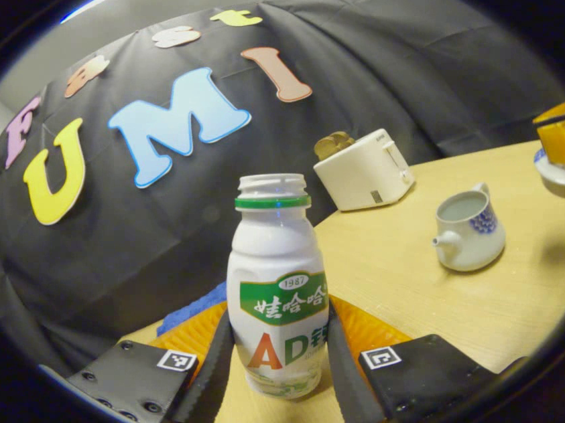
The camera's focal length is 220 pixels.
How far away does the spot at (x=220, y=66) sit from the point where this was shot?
about 21.3 in
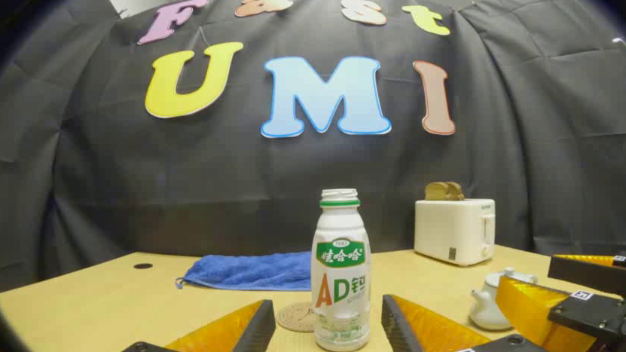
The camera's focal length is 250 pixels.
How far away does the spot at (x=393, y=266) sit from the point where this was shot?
about 21.3 in
